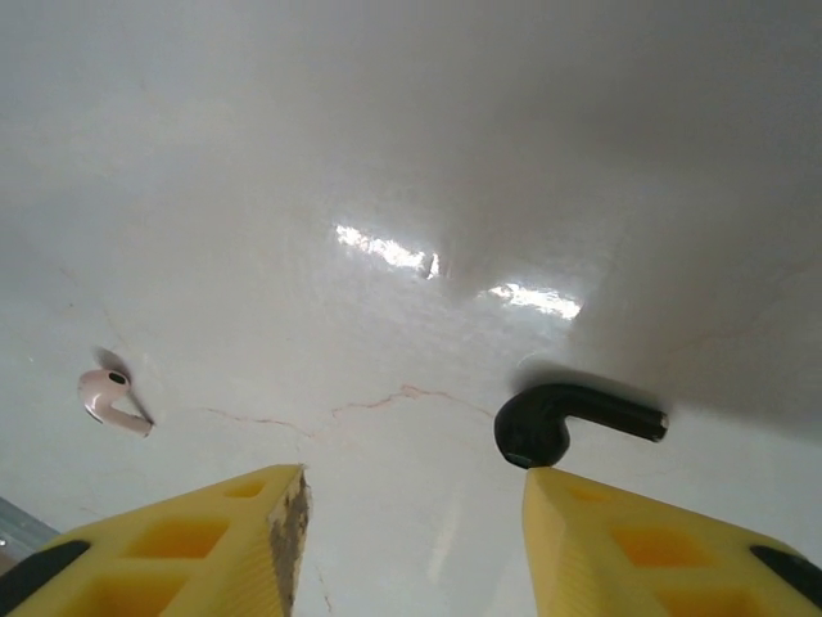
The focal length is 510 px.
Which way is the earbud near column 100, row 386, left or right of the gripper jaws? Left.
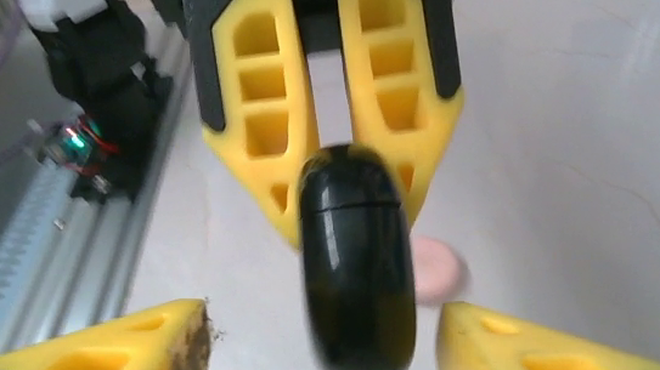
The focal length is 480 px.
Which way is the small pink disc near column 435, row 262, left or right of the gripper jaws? Right.
